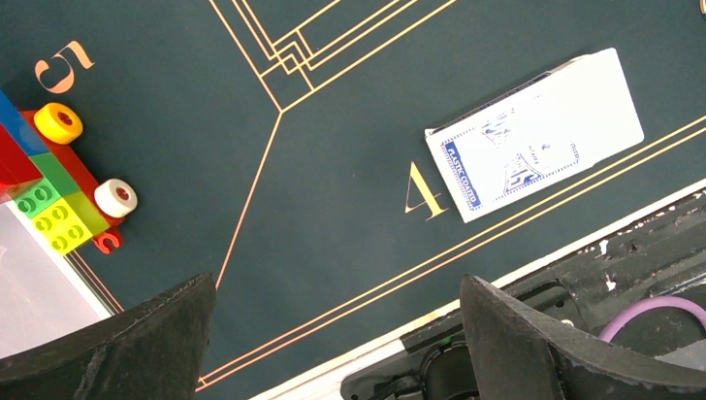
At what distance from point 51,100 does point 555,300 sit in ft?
1.325

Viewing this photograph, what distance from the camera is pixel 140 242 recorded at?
0.334 metres

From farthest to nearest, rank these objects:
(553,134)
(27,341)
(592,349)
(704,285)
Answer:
(27,341), (704,285), (553,134), (592,349)

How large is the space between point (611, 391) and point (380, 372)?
0.301 metres

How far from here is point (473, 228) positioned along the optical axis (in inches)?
12.08

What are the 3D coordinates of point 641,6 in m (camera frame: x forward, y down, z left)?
(0.260, -0.121, -0.181)

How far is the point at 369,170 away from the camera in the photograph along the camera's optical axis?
303 millimetres

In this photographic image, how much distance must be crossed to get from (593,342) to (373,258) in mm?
236

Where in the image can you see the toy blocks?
(26, 166)

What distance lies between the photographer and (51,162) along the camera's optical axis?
0.286 metres

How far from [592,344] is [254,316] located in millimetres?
297

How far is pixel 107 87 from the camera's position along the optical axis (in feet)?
0.998

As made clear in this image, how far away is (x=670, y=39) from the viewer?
26.3 centimetres

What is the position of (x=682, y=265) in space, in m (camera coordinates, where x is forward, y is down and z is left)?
(0.297, 0.048, -0.242)

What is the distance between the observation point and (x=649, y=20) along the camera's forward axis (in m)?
0.261

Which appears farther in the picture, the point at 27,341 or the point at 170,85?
the point at 27,341

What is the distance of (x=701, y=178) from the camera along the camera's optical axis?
0.283 m

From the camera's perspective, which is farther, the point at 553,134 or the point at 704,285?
the point at 704,285
